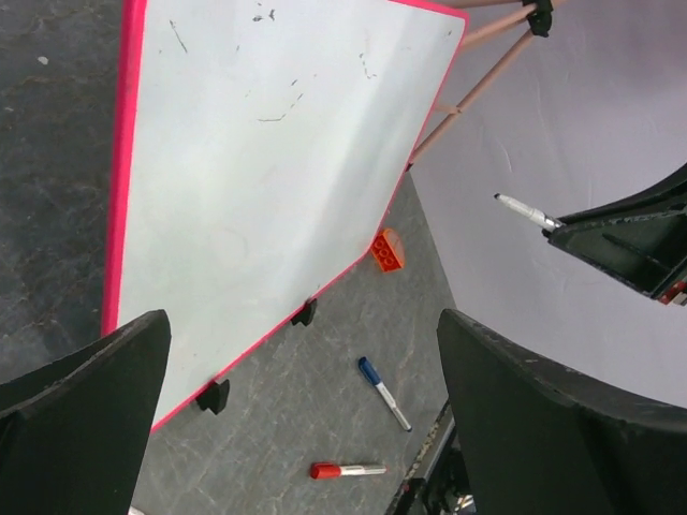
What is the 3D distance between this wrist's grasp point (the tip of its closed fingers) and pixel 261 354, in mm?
324

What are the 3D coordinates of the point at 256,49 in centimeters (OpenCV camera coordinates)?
(-3.9, -9.3, 20.6)

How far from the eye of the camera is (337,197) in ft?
1.323

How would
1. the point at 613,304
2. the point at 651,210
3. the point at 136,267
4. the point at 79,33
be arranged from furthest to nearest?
1. the point at 613,304
2. the point at 79,33
3. the point at 651,210
4. the point at 136,267

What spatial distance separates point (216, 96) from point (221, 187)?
54 millimetres

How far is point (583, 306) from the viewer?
2.846 feet

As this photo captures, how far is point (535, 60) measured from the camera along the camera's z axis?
776mm

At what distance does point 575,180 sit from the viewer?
31.75 inches

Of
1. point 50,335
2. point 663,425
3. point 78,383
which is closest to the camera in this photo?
point 663,425

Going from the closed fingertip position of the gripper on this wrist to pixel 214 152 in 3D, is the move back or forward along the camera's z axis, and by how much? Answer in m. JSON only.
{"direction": "forward", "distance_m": 0.068}

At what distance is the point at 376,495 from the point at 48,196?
478 mm

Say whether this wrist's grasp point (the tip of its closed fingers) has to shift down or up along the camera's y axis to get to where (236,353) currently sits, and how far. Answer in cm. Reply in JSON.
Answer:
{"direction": "down", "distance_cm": 6.3}

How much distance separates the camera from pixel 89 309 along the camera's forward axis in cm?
32.2

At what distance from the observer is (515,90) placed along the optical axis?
2.626 feet

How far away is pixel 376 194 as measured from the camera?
0.509 m

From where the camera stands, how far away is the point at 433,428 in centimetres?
72.1

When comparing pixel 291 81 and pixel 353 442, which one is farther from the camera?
pixel 353 442

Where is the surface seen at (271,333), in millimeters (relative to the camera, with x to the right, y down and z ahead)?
(-69, 72, 436)

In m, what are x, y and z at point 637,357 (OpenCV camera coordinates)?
(0.518, 0.178, 0.857)

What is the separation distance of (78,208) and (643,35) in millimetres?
794

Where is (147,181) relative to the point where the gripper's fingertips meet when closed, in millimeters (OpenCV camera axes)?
(-68, -50, 38)

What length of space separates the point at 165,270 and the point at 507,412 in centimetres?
18.4

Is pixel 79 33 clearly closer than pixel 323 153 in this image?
No

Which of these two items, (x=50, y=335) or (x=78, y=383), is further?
(x=50, y=335)

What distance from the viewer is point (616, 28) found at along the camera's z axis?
720 millimetres

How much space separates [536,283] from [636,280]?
21.82 inches

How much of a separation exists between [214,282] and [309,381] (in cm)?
25.5
